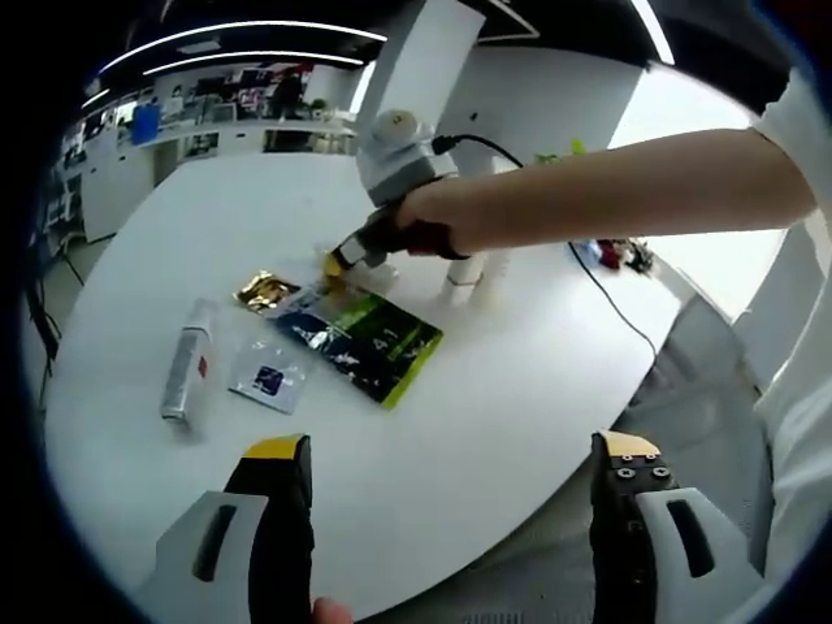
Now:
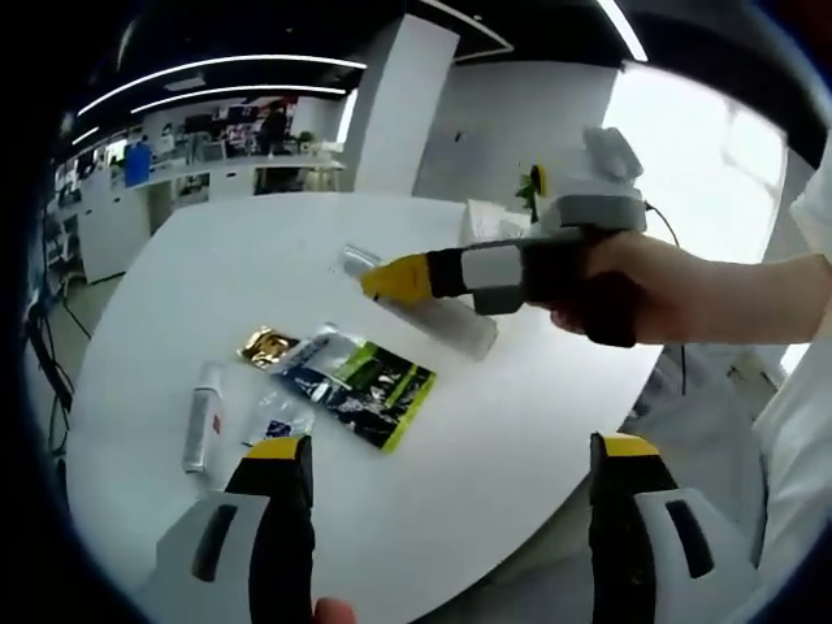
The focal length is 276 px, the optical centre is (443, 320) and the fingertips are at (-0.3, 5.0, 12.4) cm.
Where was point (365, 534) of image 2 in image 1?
[361, 500]
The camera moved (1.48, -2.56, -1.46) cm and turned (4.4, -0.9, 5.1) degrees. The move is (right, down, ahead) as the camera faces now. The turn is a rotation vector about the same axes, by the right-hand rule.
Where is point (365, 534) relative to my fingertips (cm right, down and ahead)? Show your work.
Match in image 1: (361, 500)
Lens distortion: too large to triangulate
Depth ≈ 15.3 cm
Right of the camera ≈ -5.8 cm
Down from the camera ≈ 16.0 cm
From the fingertips = (right, down, depth) - fingertips = (-5.8, 16.0, 15.3) - (-0.3, 5.0, 12.4) = (-5.5, 11.0, 2.9) cm
Would closing now pinch that exact spot? no
